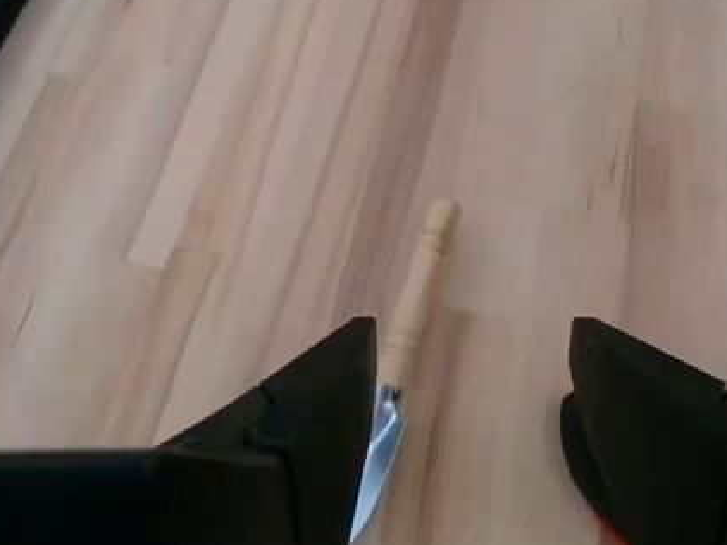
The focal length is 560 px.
In this image, the depth of the pale wooden tool handle is roughly 27 centimetres.
Aligning the TCP with the pale wooden tool handle requires a shift to the left.
